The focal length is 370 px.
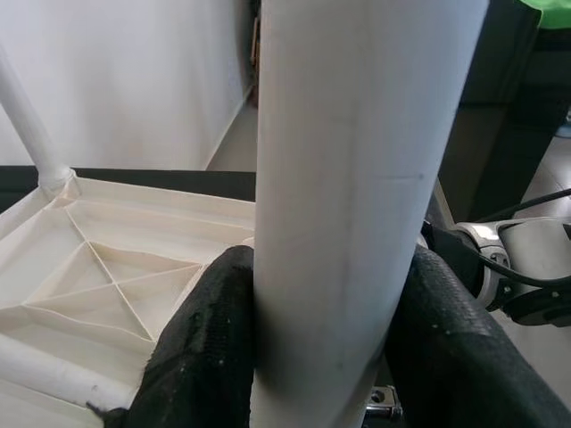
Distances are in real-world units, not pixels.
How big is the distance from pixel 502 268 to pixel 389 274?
23.6 cm

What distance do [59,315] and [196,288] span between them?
353 millimetres

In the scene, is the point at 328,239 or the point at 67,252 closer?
the point at 328,239

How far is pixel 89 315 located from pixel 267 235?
0.363 m

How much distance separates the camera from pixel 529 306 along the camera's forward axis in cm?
26.3

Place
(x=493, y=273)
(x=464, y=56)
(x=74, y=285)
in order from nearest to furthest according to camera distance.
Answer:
(x=464, y=56), (x=493, y=273), (x=74, y=285)

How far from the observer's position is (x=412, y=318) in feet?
0.214

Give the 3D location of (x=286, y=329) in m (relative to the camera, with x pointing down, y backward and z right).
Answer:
(0.022, -0.068, 0.000)

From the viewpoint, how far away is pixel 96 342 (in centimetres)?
33.3

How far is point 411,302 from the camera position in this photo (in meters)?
0.066

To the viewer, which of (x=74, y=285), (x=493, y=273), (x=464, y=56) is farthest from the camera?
(x=74, y=285)

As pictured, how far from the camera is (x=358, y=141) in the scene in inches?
2.08

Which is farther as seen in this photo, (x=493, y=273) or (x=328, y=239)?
(x=493, y=273)

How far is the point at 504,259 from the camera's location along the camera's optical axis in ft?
0.883

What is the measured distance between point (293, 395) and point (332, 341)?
18 mm

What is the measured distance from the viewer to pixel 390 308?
68 millimetres

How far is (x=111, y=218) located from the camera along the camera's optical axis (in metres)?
0.467

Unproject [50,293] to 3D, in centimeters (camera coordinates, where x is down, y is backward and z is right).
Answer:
(8.4, -37.5, -24.7)

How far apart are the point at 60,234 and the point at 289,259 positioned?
48.0cm

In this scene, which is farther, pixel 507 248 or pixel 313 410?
pixel 507 248

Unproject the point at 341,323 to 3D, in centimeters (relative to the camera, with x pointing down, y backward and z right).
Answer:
(2.0, -6.4, 0.9)

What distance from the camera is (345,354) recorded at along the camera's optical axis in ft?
0.224

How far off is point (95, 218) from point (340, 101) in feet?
1.604
